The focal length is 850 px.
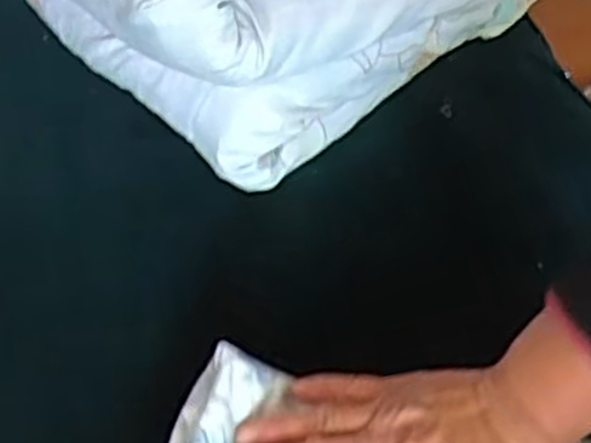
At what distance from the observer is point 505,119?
0.67 meters

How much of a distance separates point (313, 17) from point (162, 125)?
15.6 cm

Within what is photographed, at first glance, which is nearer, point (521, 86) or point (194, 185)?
point (194, 185)

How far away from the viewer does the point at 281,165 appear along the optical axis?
617mm

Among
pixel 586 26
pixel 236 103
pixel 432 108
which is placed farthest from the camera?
pixel 586 26

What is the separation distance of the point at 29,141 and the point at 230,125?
0.507 ft

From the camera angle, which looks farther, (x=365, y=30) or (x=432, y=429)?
(x=365, y=30)

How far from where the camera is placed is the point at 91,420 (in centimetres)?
52.1

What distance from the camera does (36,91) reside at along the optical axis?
0.64 metres

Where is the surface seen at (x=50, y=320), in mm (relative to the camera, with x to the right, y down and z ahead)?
(-157, 63, 540)

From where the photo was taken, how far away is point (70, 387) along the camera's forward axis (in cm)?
52.7

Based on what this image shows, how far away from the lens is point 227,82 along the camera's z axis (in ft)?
1.77

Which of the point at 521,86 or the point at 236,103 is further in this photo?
the point at 521,86

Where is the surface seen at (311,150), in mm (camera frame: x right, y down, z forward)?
(12, -53, 634)

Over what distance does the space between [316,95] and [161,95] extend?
0.373 ft

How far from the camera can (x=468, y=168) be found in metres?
0.66

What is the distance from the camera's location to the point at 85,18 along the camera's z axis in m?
0.61

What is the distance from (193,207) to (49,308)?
12.5 centimetres

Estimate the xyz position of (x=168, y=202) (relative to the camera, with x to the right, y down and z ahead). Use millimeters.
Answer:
(-90, -13, 602)

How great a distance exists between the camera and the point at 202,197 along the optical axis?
60.9cm

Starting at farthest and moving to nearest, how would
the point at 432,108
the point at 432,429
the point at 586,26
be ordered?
the point at 586,26
the point at 432,108
the point at 432,429

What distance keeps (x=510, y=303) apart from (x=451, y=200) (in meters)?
0.09

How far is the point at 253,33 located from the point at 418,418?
0.24 metres
